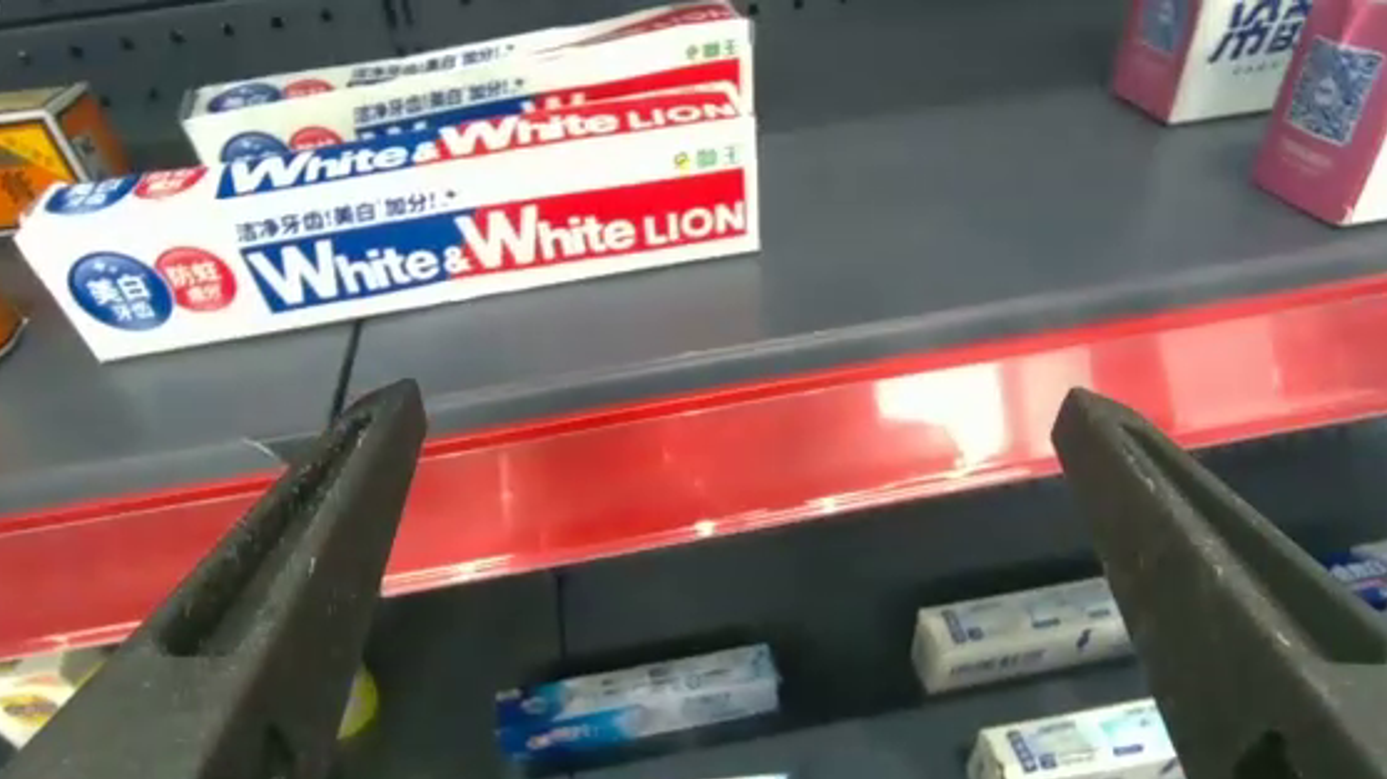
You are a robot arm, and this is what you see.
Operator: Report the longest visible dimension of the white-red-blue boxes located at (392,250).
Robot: 210 mm
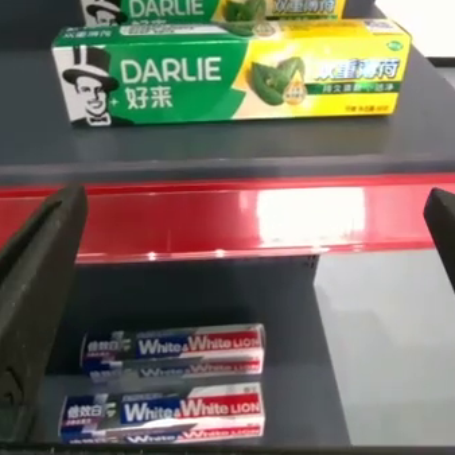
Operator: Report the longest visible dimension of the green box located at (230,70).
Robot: 189 mm
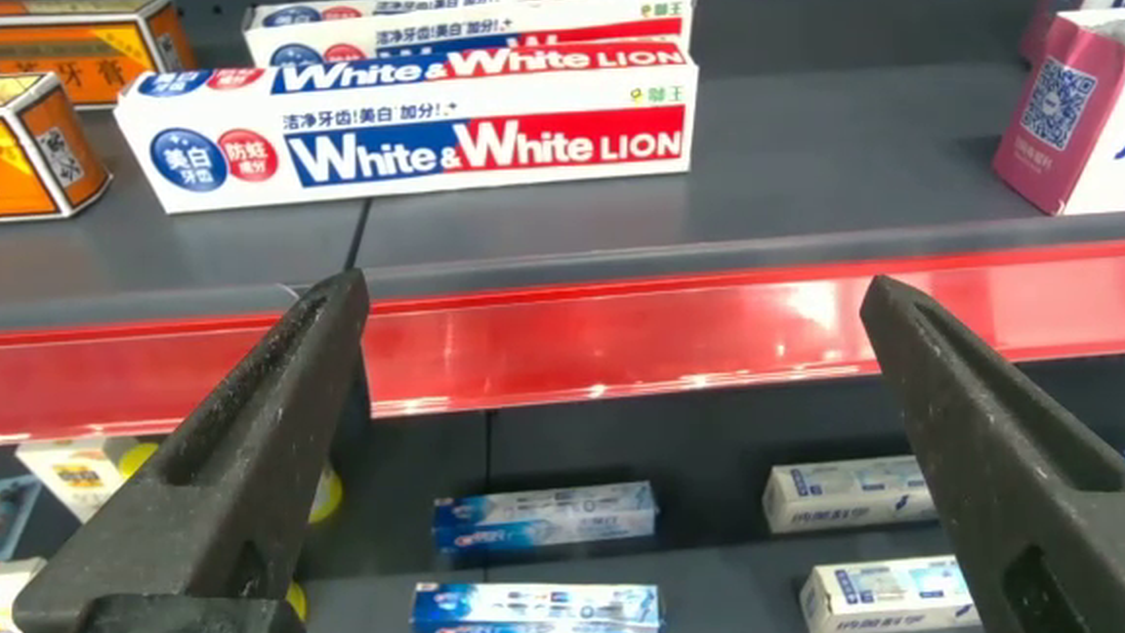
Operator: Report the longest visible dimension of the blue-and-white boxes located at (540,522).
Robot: 205 mm
